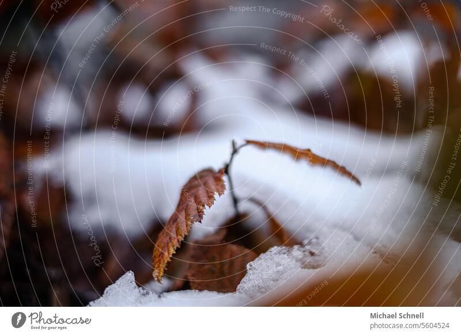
I'd like the distance from the camera to the brown blurred leaf shape at 305,156. I need it in m. A rough figure will do.
Answer:
0.28 m
distance from camera to point 324,281? I need it in m. A rough figure will do.
Answer:
0.29 m
Depth estimate for point 189,232, please. I need it in m. A rough figure will do.
Answer:
0.28 m
How far does the camera sit from point 350,138? I need it in m. A rough figure will do.
Answer:
0.28 m
